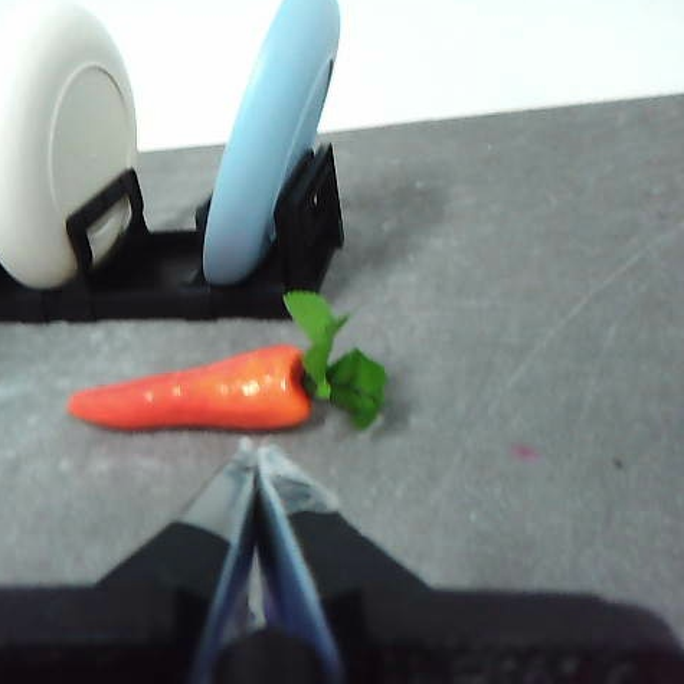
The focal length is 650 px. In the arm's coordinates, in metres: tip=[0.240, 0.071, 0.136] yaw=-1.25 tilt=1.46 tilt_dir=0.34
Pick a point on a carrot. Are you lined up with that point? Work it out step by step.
Carrot: at (196, 398)
Where the gripper would land, going straight down: below the picture
Gap right in the picture: about -0.044 m
Gap up in the picture: about 0.172 m
Picture right, in the arm's axes = (cos(yaw), sin(yaw)) = (cos(-1.25), sin(-1.25)) = (0.315, -0.949)
Picture up, in the arm's axes = (-sin(yaw), cos(yaw)) = (0.949, 0.315)
Move = gap right * picture right + gap up * picture up = -0.044 * (0.315, -0.949) + 0.172 * (0.949, 0.315) = (0.149, 0.096) m
Goal = tip + move = (0.240, 0.071) + (0.149, 0.096) = (0.389, 0.167) m
Distance to move = sqrt(0.149^2 + 0.096^2) = 0.177 m
Lined up (within 0.02 m)? 0.177 >= 0.02, so no
